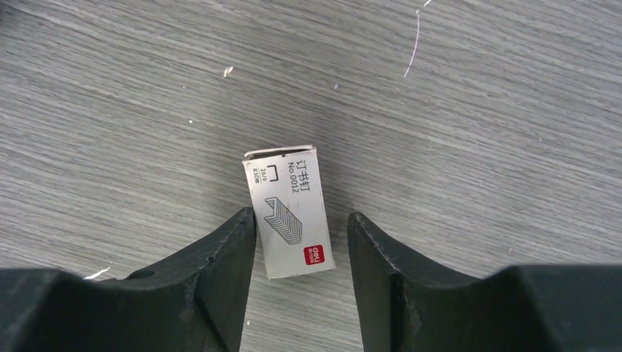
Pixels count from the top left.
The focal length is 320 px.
Operator: How far are the white box at [282, 183] and the spot at pixel [397, 187] from each other?
Robot: About 56mm apart.
Operator: Give an estimate of the distance between the spot at pixel [601, 202] and the spot at pixel [416, 242].
Robot: About 93mm.
Operator: Say the depth of the white box at [282, 183].
Robot: Depth: 132mm.
Operator: Tell me if the spot at pixel [461, 151] is nearer to the camera than 100mm.
Robot: no
Operator: how far away is the spot at pixel [601, 202] from the camera in this shot
Robot: The depth is 154mm.
Operator: What's the range from the camera to the spot at pixel [397, 187]?
Robot: Its depth is about 151mm.
Operator: What's the range from the camera to the spot at pixel [266, 97]?
Robot: I'd estimate 142mm.
